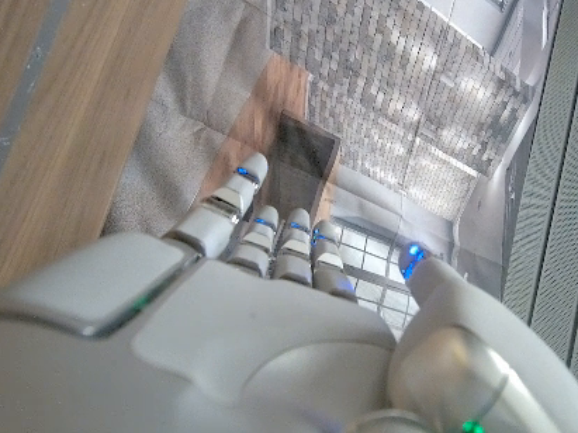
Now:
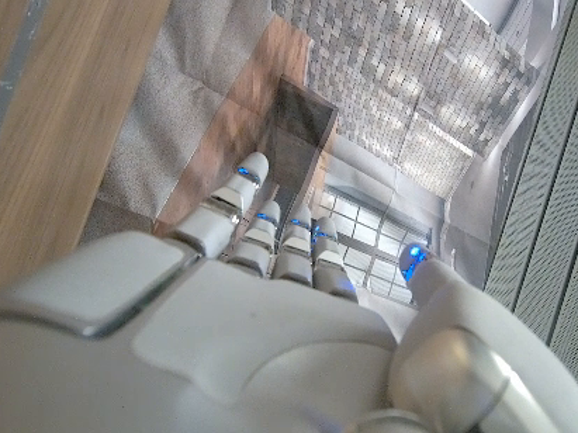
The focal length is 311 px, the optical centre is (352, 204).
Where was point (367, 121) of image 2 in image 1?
[370, 149]
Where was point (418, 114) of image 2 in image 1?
[419, 139]
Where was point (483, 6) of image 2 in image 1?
[474, 31]
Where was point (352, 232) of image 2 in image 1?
[361, 263]
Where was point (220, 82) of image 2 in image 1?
[221, 121]
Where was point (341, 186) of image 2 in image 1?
[347, 216]
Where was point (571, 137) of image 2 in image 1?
[569, 148]
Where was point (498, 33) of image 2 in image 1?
[492, 55]
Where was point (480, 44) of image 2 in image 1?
[475, 67]
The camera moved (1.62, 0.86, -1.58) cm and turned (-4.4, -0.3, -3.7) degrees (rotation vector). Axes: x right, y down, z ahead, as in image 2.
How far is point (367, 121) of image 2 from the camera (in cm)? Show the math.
Match in image 1: (370, 149)
Lens distortion: small, but non-square pixels can throw off triangulation
Depth by eye ~ 64.5 cm
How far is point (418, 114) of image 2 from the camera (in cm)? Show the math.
Match in image 1: (419, 139)
Lens distortion: small, but non-square pixels can throw off triangulation
Depth by eye ~ 69.3 cm
